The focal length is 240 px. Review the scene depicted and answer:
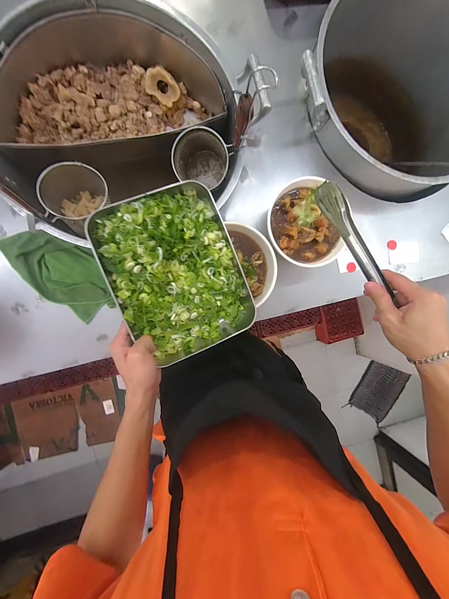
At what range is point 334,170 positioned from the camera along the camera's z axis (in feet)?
1.857

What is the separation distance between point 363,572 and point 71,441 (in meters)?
1.729

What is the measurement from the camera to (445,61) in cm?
62.1

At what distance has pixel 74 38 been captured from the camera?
0.538 meters

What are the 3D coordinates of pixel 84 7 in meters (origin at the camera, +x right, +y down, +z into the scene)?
(-0.259, -0.541, 0.439)

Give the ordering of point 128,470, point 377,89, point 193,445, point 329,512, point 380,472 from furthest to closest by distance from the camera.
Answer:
1. point 380,472
2. point 377,89
3. point 128,470
4. point 193,445
5. point 329,512

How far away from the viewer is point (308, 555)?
15.8 cm

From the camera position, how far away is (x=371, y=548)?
0.546 feet

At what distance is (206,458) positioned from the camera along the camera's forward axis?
0.271 meters

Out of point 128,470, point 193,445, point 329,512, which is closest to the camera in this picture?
point 329,512

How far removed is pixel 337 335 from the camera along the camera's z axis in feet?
4.977

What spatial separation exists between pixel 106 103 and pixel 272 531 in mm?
782

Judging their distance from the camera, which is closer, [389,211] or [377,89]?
[389,211]

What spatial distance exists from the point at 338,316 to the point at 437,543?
1448mm

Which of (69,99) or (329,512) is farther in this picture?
(69,99)

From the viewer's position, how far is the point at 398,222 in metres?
0.600

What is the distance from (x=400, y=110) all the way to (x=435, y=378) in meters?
0.880

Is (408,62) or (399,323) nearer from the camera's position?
(399,323)

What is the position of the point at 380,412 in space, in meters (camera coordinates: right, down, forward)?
(1.091, 0.785, 1.650)

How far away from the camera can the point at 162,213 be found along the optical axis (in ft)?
1.171

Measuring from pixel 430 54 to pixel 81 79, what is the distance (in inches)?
35.14

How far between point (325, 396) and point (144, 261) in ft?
5.579

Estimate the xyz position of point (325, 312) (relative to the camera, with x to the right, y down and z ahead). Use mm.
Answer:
(649, 85, 1515)
